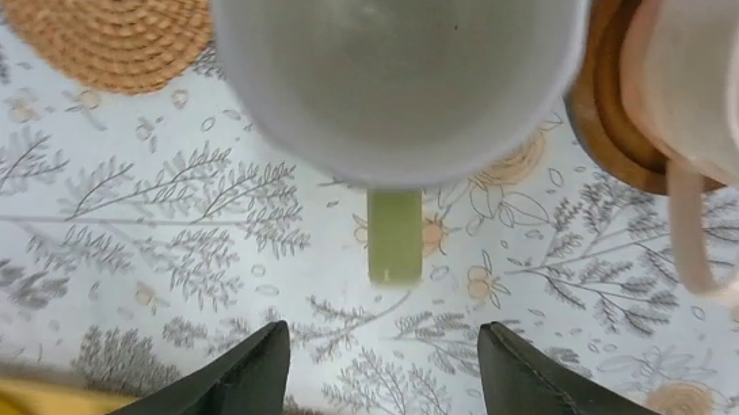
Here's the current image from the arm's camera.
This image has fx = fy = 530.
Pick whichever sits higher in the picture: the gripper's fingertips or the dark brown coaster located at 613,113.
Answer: The dark brown coaster located at 613,113
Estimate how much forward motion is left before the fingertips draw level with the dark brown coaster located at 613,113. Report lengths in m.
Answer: About 0.113 m
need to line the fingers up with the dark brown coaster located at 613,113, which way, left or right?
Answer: Right
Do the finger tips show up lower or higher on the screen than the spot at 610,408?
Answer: Higher
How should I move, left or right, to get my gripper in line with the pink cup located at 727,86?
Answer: Right
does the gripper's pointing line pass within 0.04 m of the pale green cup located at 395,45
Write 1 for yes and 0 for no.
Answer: 1
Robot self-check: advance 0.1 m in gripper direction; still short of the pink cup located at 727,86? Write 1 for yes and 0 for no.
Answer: 0
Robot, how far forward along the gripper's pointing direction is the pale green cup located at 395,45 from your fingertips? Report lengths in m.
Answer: About 0.125 m
